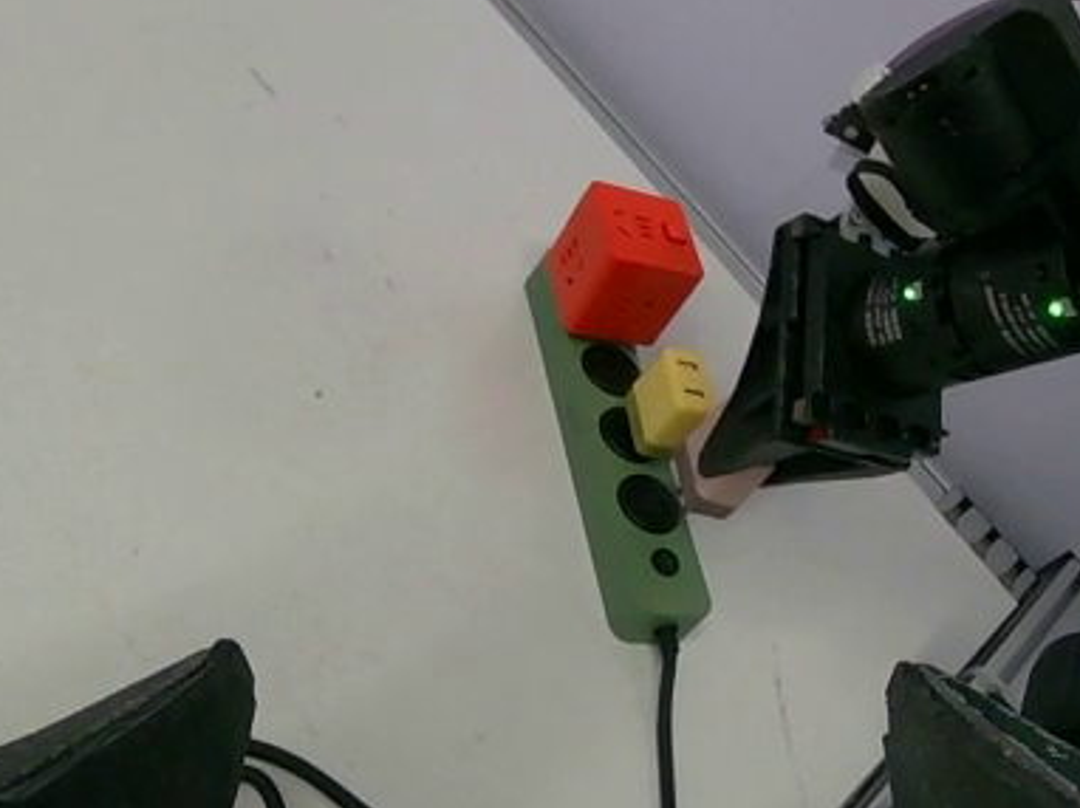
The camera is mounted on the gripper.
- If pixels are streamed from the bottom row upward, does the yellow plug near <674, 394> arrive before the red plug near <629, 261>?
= yes
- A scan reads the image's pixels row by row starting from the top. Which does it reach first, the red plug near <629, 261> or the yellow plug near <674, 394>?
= the red plug
